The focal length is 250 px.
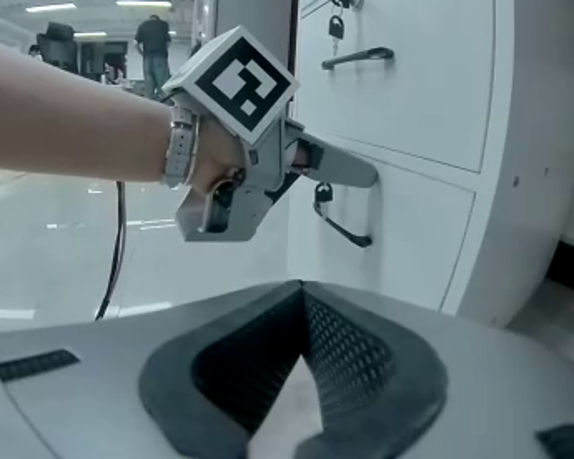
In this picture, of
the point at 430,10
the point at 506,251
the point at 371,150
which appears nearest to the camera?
the point at 430,10

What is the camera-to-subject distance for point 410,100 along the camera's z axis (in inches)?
6.63

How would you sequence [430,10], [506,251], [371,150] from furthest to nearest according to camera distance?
[371,150] → [506,251] → [430,10]

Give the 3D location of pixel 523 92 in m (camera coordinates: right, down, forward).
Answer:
(0.148, -0.075, 0.101)

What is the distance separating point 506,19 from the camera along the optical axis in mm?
80

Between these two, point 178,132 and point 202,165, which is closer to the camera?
point 178,132

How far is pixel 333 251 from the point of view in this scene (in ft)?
1.099

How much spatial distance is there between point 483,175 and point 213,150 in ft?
0.625

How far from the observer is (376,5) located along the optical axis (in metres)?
0.164

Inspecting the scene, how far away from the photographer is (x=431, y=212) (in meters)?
0.179

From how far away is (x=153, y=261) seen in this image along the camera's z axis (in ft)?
1.821

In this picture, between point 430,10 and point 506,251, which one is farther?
point 506,251

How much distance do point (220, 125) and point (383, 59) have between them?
0.502ft

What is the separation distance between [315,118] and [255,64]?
179mm

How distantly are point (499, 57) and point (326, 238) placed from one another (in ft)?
0.922

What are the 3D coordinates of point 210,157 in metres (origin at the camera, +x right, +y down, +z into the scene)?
(-0.059, -0.053, 0.182)

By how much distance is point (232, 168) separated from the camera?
19.1 centimetres

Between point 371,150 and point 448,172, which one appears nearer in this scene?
point 448,172

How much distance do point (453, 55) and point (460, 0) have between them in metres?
0.040

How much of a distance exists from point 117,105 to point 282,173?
12.7 cm

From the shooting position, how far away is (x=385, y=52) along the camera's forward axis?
166mm

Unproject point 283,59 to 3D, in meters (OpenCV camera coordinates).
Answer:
(-0.038, -1.116, 1.402)

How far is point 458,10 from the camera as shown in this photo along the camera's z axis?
0.339ft
